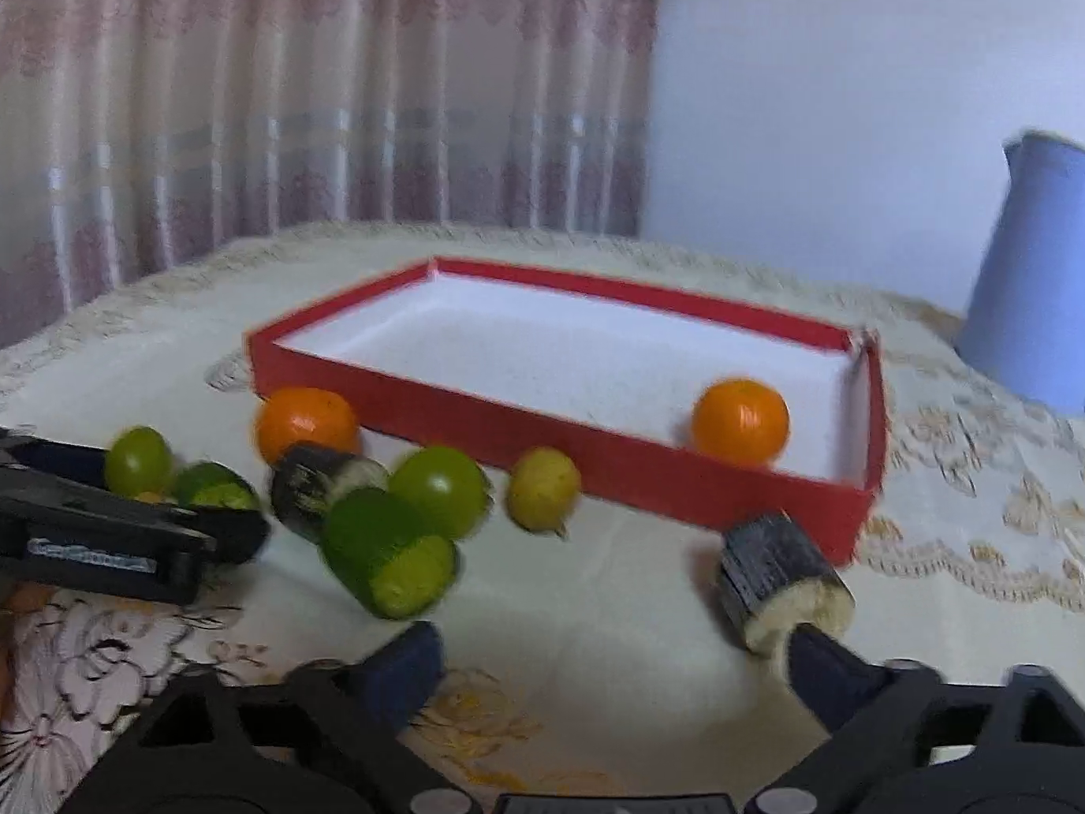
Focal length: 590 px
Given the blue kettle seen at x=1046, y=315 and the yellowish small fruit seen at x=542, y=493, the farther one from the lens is the blue kettle.
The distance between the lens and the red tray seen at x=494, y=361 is 33.2 cm.
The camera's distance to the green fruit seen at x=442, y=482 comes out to 19.3 cm.
